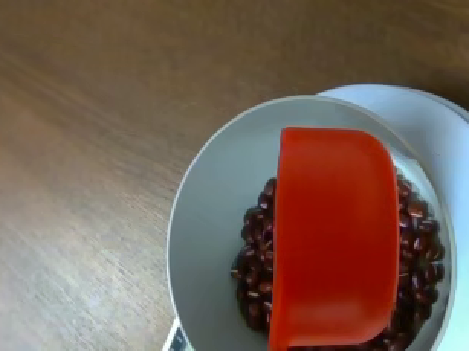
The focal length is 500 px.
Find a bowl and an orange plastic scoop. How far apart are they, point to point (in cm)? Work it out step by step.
Bowl: pixel (232, 165), depth ≈ 21.7 cm
Orange plastic scoop: pixel (335, 281), depth ≈ 12.4 cm
Difference in the image plane ≈ 5.1 cm
Depth difference = 21.7 − 12.4 = 9.3 cm
Straight-line distance = √(difference in the image plane² + depth difference²) = √(5.1² + 9.3²) = 10.6 cm
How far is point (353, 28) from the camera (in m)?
0.267
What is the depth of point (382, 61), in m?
0.257
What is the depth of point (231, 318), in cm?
22.0
